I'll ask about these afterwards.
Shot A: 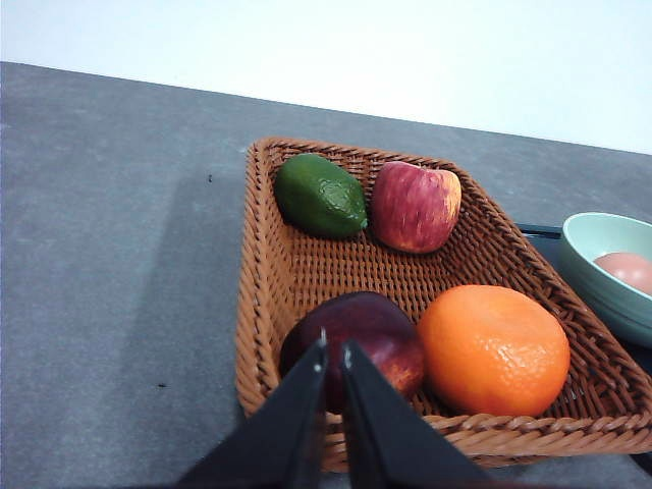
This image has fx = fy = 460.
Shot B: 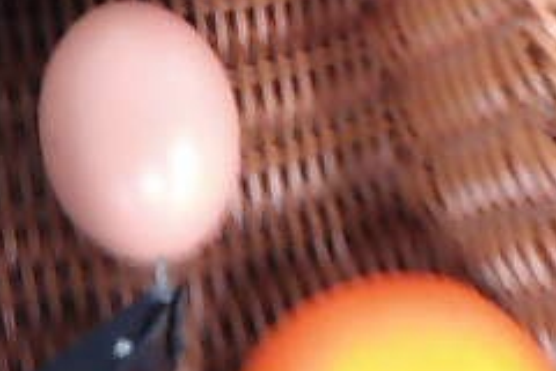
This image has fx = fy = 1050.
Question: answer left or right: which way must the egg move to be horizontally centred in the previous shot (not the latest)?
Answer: left

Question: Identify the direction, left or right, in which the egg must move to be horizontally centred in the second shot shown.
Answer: right

